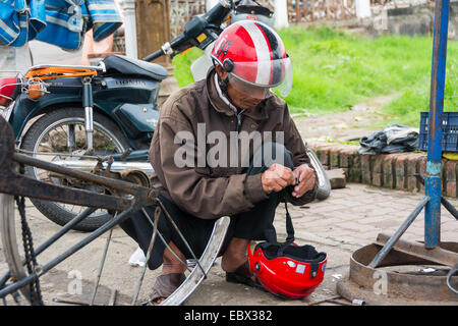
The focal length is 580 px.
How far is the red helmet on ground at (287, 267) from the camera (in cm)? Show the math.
Edge pixels: (250, 269), (325, 269)
True span ≈ 32.0 cm
Apparent span = 325 - 250 = 75 px
Depth = focal length × true span / apparent span = 580 × 32.0 / 75 = 247.5 cm
